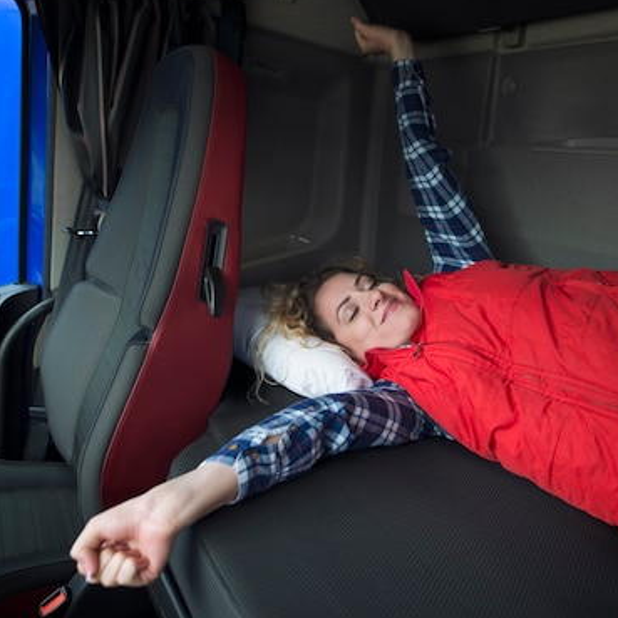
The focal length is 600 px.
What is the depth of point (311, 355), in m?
1.574
